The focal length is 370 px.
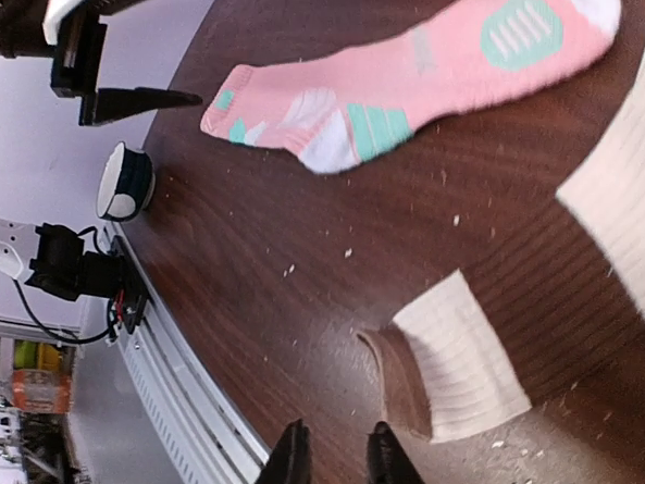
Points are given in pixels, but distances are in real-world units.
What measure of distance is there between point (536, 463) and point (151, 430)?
0.401 metres

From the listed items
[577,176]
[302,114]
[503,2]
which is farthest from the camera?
[302,114]

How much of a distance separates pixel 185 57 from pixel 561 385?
2.162 feet

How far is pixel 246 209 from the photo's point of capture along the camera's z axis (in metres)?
0.316

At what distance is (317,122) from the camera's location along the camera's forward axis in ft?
0.813

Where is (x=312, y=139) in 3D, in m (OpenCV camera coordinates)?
(-0.007, -0.071, 0.250)

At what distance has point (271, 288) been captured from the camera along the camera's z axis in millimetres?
272

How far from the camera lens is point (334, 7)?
29.8 centimetres

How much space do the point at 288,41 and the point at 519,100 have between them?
25.0 centimetres

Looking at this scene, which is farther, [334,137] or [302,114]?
[302,114]

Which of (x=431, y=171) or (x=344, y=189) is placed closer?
(x=431, y=171)

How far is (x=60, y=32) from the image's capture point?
141mm

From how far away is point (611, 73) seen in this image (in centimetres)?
13.6

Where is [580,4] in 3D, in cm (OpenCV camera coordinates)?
(13.7, -12.7, 13.4)

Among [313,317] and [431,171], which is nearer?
[431,171]

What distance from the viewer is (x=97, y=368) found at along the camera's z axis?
1.781ft

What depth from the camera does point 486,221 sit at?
0.174 metres

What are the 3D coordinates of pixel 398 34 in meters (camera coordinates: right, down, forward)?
(0.055, -0.153, 0.239)

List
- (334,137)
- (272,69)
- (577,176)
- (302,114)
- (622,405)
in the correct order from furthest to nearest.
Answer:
(272,69) > (302,114) > (334,137) > (577,176) > (622,405)

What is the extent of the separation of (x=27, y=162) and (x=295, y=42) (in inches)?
20.90

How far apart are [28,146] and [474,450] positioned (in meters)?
0.736

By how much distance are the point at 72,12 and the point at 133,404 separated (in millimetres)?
448

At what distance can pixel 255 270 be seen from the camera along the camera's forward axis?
0.953 feet
